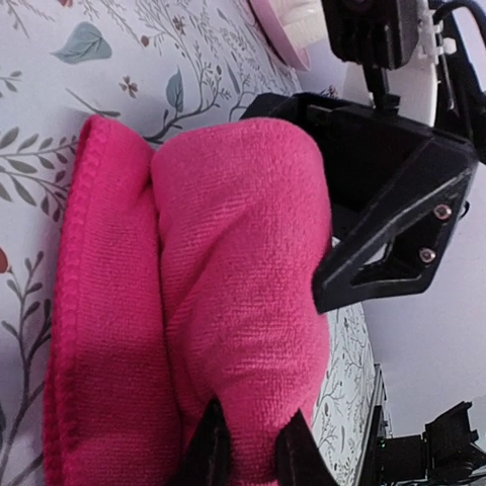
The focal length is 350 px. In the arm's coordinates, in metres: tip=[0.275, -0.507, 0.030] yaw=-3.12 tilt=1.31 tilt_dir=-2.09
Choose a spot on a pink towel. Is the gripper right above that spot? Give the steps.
Pink towel: at (237, 189)
Spot straight below the gripper: (168, 410)
Gap right in the picture ≈ -0.031 m, after correcting for the viewing angle (in raw pixels, the point is right of the landing spot)
Gap up in the picture ≈ 0.056 m
Picture right, in the arm's axes = (cos(yaw), sin(yaw)) = (cos(-3.12), sin(-3.12)) = (-1.000, -0.022)
Picture up, in the arm's axes = (-sin(yaw), cos(yaw)) = (0.022, -1.000)
Move = gap right · picture right + gap up · picture up = -0.031 · (-1.000, -0.022) + 0.056 · (0.022, -1.000) = (0.032, -0.055) m
New position = tip + move = (0.275, -0.507) + (0.032, -0.055) = (0.307, -0.562) m
Length of the move = √(0.032² + (-0.055)²) = 0.064 m
Lined up (within 0.02 m)? 0.064 ≥ 0.02, so no
